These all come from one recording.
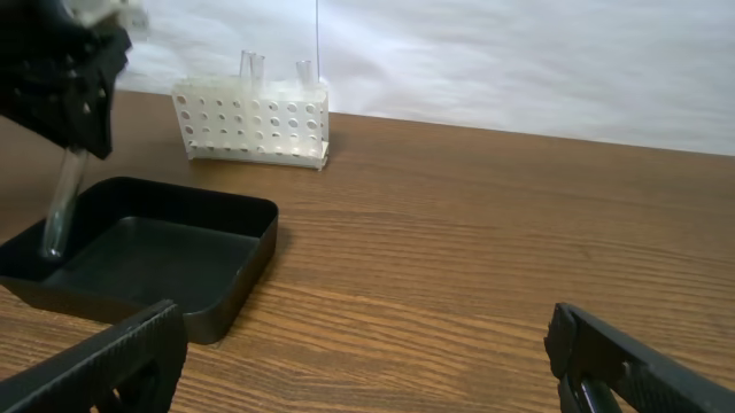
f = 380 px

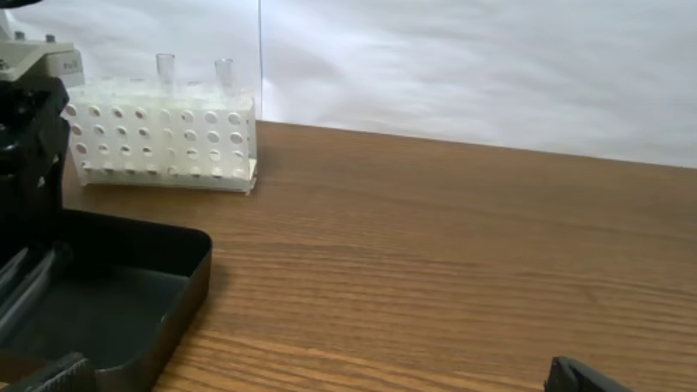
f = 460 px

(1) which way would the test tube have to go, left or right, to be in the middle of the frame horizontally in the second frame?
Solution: Right
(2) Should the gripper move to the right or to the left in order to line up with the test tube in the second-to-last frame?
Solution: Left
